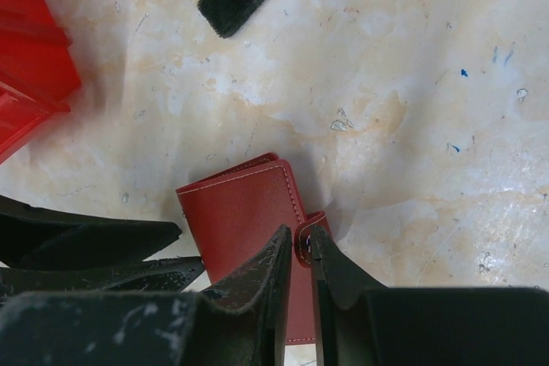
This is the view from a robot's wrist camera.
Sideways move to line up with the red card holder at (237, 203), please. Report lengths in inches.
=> left by 1.4
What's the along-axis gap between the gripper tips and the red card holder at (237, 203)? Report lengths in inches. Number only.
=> 1.2
